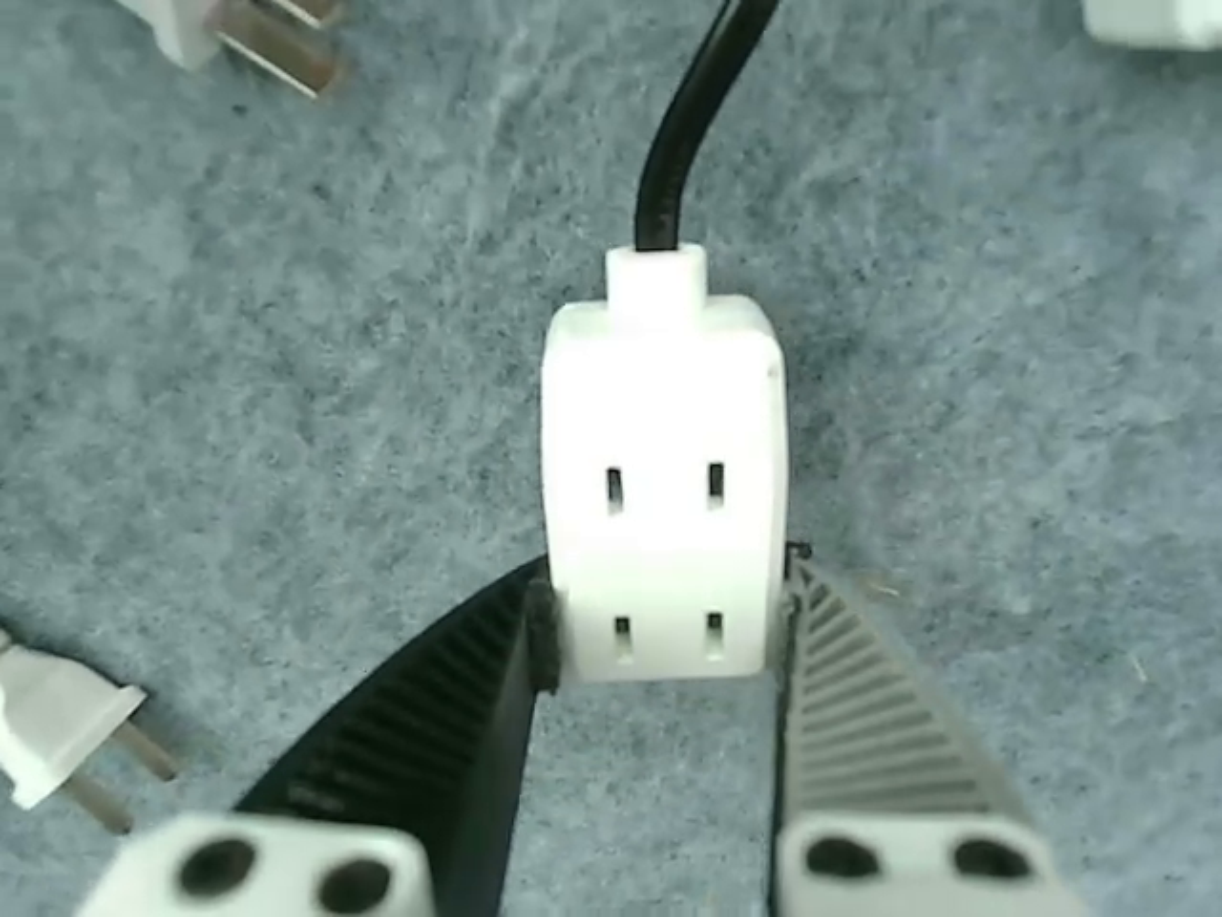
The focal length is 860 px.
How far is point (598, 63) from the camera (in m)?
0.11
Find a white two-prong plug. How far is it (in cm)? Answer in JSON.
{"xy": [62, 707], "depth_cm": 15.3}
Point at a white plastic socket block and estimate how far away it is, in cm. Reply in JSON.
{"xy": [663, 373], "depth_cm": 10.2}
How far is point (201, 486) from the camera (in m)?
0.14
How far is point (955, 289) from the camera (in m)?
0.12
